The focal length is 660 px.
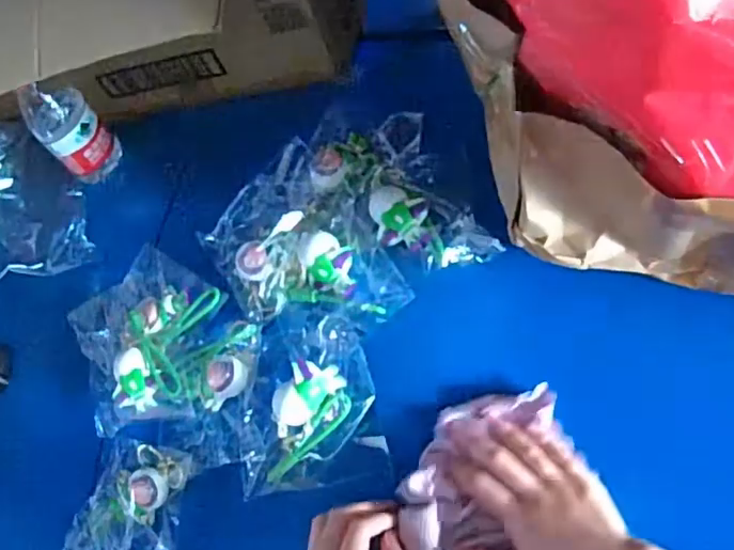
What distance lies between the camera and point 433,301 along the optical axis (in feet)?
1.671

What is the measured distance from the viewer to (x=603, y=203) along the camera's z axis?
1.379 feet

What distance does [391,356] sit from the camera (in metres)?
0.503

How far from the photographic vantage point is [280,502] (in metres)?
0.486

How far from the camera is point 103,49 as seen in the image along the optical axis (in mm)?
458

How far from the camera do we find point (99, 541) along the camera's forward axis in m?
0.489
